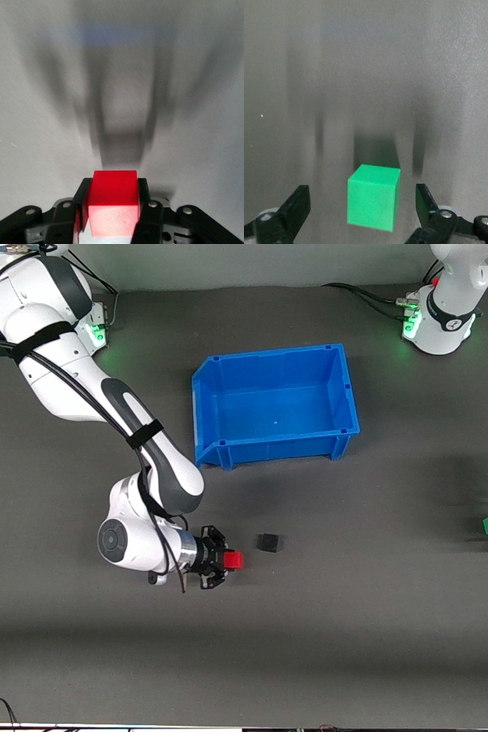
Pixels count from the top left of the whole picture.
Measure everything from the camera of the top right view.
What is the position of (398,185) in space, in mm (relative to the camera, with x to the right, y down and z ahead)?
(26, 51, 156)

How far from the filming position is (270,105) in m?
0.191

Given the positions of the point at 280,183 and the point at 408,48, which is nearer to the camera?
the point at 408,48

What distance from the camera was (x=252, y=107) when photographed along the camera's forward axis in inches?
7.76

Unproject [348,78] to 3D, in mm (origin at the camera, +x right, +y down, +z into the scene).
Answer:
(-15, -36, 167)

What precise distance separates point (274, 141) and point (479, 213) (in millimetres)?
193

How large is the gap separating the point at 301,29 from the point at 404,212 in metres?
0.182

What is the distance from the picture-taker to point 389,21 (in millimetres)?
151

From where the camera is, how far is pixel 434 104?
15.0 cm

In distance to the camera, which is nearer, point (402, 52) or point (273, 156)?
point (402, 52)

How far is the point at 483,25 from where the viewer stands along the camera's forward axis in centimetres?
13.4

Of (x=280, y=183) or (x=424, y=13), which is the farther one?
(x=280, y=183)

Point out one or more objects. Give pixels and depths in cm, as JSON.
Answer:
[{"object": "green cube", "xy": [372, 196], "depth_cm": 13.7}]

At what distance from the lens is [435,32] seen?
0.471 ft

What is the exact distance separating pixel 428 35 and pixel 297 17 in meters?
0.112

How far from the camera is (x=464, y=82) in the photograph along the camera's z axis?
14.2 cm

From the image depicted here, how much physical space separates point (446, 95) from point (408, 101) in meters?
0.029

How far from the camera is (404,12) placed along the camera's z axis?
5.81 inches
